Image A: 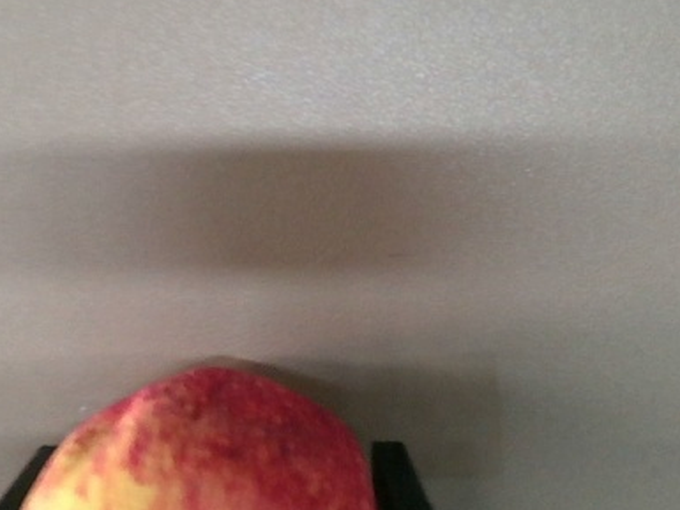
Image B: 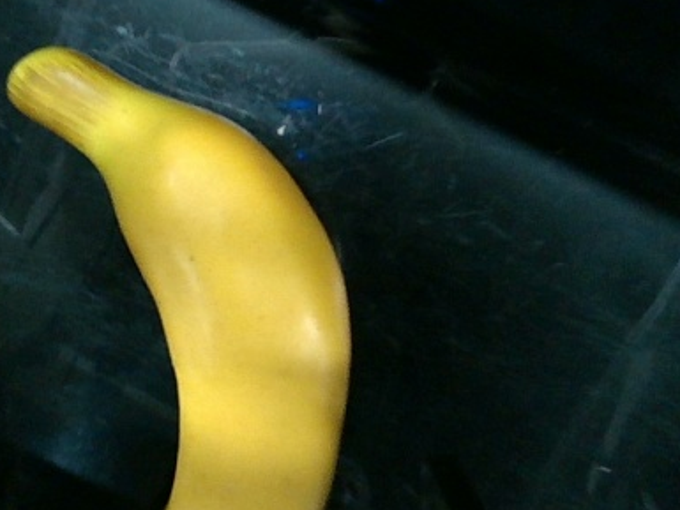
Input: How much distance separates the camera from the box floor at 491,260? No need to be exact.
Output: 16 cm
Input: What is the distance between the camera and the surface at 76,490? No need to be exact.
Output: 18 cm
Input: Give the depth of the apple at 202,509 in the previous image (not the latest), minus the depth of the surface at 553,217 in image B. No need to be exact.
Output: -5 cm
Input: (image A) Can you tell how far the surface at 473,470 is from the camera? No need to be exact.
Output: 16 cm
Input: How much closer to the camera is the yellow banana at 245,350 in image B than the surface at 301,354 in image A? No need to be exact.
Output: 2 cm
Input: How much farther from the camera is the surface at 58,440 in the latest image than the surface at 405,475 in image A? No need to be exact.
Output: 3 cm
